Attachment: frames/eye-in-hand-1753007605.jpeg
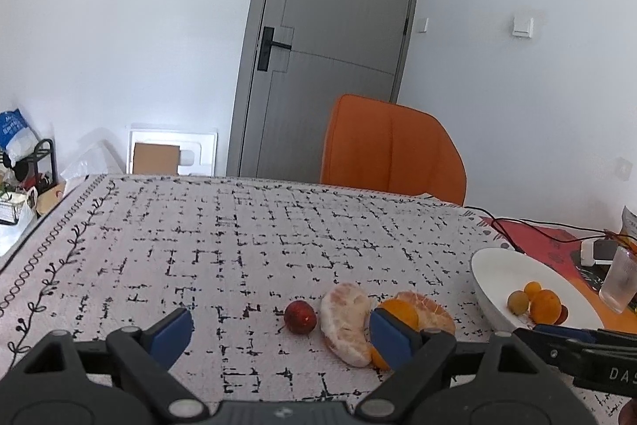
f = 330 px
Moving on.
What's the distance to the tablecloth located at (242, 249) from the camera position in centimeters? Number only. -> 32.9
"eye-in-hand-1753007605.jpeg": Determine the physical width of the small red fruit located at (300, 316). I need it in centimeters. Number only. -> 2.5
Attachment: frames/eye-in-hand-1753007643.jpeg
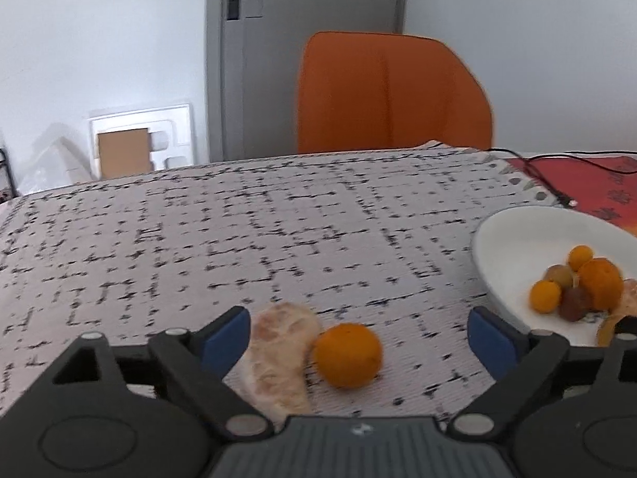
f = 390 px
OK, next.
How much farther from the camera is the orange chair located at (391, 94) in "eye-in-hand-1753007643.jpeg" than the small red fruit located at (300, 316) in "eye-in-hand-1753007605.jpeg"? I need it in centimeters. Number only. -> 57.8
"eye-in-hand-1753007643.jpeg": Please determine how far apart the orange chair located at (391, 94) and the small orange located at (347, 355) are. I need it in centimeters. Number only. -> 71.0
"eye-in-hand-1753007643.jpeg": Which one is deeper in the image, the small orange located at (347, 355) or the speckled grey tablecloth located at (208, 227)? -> speckled grey tablecloth
